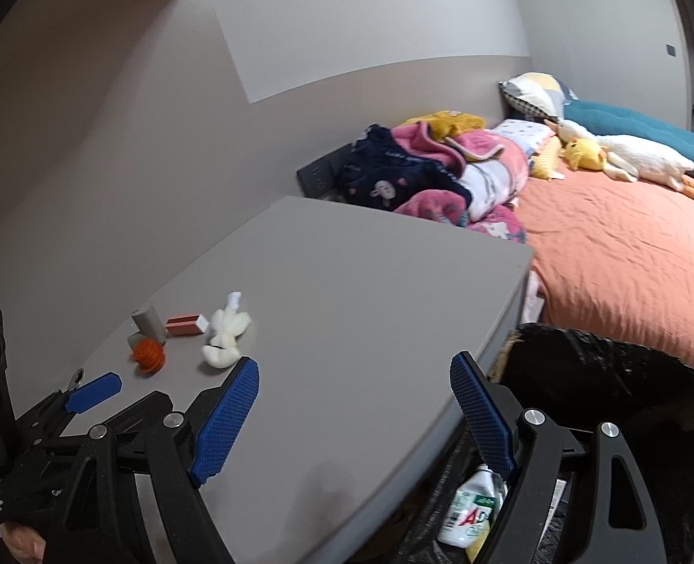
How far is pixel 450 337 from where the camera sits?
0.234 m

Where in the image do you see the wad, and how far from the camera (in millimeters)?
(225, 333), 287 millimeters

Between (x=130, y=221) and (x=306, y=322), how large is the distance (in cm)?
37.2

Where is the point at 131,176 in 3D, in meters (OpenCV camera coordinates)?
(-0.362, -0.175, 0.369)

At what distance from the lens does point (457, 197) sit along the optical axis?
1.541 ft

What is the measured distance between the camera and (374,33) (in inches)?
22.95

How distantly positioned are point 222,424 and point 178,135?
1.668ft

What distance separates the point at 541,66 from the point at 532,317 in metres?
2.472

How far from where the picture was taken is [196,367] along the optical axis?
0.953 feet

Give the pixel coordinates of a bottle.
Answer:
(468,509)

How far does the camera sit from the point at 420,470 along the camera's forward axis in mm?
236

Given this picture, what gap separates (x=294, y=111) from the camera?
0.539 meters

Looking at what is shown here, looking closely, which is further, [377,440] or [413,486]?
[413,486]

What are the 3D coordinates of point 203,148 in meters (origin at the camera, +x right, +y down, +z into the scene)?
(-0.261, -0.240, 0.444)

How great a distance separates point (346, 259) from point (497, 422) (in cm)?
30.1

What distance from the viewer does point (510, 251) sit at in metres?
0.286

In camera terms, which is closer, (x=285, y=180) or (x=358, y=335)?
(x=358, y=335)

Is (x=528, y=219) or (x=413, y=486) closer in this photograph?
(x=413, y=486)

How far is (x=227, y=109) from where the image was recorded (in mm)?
445
